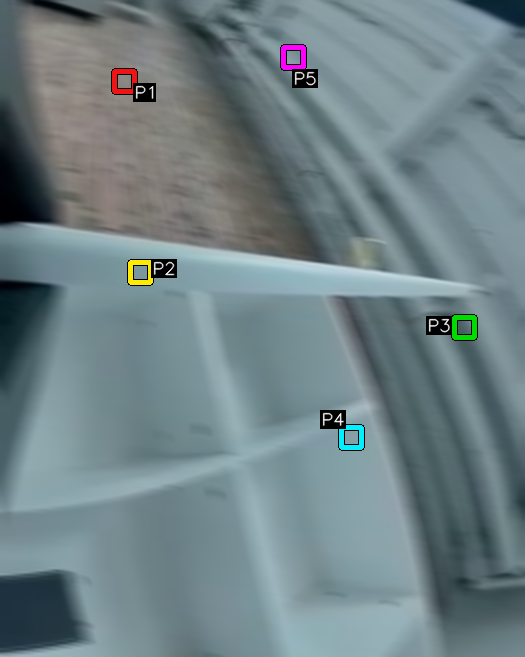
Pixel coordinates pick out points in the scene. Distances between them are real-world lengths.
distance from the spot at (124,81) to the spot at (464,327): 1749 mm
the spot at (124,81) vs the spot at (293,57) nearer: the spot at (124,81)
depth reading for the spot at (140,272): 96 mm
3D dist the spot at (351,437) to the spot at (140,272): 577 mm
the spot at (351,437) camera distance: 582 mm
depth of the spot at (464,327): 987 mm
